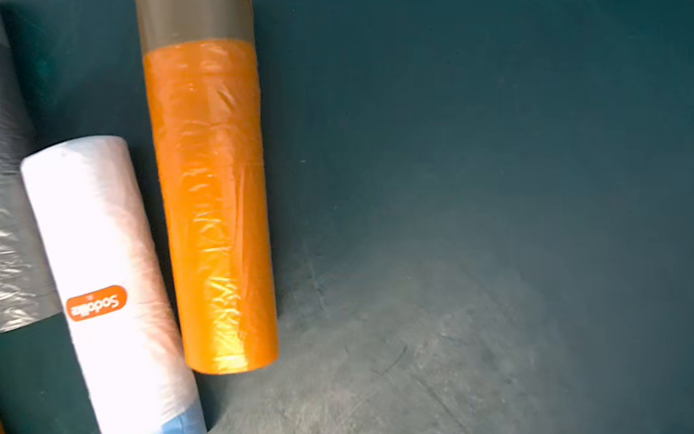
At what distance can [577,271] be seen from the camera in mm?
215

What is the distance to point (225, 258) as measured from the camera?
16.4 centimetres

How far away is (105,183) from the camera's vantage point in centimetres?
16.5

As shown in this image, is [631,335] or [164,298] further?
[631,335]

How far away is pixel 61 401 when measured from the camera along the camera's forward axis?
0.207 meters

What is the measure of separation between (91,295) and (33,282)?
0.032m

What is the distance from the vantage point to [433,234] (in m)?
0.211

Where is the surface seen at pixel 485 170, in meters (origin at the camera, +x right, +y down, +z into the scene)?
(0.054, -0.017, 0.210)

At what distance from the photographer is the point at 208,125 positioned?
160mm

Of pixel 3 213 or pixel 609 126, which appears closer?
pixel 3 213

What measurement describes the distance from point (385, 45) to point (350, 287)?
0.098 m

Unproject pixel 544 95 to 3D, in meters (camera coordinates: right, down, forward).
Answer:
(0.075, -0.044, 0.209)

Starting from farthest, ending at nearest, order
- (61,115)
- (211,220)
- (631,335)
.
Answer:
1. (631,335)
2. (61,115)
3. (211,220)

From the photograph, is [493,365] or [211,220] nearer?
[211,220]

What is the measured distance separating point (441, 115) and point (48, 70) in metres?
0.183

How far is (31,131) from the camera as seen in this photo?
0.597ft

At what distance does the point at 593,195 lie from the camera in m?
0.213

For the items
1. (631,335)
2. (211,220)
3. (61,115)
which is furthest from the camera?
(631,335)

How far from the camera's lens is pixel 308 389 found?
0.700 ft

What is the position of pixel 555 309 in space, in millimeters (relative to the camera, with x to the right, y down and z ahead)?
(84, 38, 216)

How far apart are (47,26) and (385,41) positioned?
0.157 m

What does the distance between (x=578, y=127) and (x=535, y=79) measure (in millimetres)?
25

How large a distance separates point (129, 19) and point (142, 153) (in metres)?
0.057
